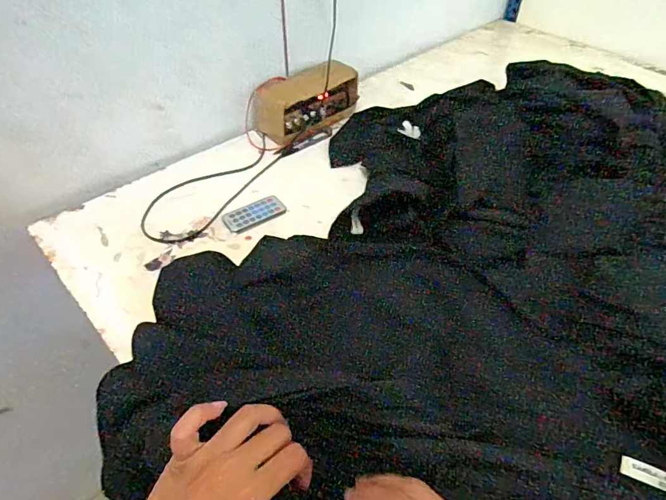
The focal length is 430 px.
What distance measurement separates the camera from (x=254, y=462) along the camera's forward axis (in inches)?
11.43

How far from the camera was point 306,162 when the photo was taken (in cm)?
69.3

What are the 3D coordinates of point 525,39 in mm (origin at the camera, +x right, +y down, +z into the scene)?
(478, -523, 1049)

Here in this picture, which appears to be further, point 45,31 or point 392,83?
point 392,83

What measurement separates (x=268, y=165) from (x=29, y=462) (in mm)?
906

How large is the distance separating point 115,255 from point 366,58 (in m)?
0.644

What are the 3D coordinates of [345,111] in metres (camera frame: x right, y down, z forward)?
(0.023, -0.248, 0.765)

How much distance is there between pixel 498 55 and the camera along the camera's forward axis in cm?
97.4

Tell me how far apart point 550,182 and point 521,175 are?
1.50 inches

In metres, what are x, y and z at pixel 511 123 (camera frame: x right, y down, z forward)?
(0.253, -0.179, 0.599)

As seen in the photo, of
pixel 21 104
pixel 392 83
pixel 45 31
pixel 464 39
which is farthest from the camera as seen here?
pixel 464 39

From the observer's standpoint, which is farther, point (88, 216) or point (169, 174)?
point (169, 174)

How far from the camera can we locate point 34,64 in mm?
469

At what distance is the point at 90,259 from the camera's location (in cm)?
53.8

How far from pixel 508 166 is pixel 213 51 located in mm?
456

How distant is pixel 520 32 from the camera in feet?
3.540

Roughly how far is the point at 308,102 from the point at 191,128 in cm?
19.3

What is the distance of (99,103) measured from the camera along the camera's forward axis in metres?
0.561

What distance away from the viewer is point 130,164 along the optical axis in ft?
2.154

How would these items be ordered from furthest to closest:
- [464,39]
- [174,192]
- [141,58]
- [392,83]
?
1. [464,39]
2. [392,83]
3. [174,192]
4. [141,58]

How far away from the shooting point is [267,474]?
0.947 ft

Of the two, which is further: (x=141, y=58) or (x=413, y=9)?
(x=413, y=9)

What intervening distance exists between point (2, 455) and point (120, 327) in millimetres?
743
